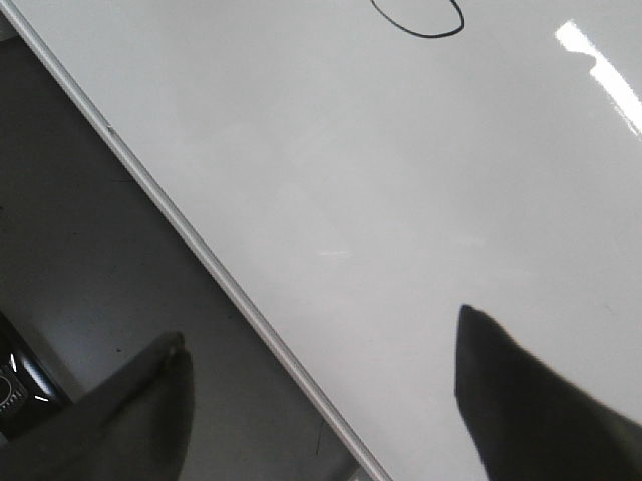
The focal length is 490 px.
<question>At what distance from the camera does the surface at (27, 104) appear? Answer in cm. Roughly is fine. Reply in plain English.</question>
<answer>The camera is separated from the surface at (27, 104) by 114 cm.</answer>
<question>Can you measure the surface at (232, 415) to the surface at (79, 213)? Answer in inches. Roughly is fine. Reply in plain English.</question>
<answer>The vector from the surface at (232, 415) to the surface at (79, 213) has a length of 22 in.</answer>
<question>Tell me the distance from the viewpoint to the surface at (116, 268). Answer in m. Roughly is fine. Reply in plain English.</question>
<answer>The surface at (116, 268) is at a depth of 1.10 m.</answer>
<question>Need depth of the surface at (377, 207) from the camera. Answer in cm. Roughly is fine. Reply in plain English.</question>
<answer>Along the camera's viewing axis, the surface at (377, 207) is 38 cm out.</answer>
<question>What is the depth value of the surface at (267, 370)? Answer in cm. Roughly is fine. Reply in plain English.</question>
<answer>Measured from the camera, the surface at (267, 370) is 115 cm away.</answer>
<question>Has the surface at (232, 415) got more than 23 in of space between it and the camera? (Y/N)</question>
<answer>Y</answer>
